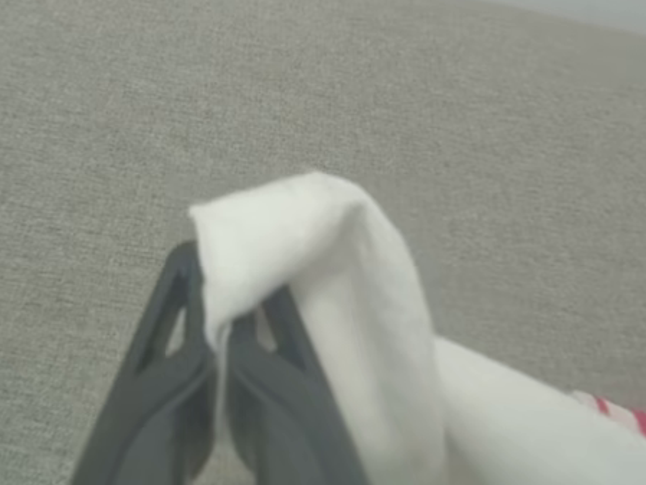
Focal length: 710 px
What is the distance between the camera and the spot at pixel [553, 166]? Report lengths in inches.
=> 13.0 inches
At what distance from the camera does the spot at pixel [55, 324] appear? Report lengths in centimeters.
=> 21.2 centimeters
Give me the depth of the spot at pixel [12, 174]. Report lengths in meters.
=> 0.251 meters
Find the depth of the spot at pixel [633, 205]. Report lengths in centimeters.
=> 32.1 centimeters
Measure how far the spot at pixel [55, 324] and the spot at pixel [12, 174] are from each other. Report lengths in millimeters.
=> 71 millimeters
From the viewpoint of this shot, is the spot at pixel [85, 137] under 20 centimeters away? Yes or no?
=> no
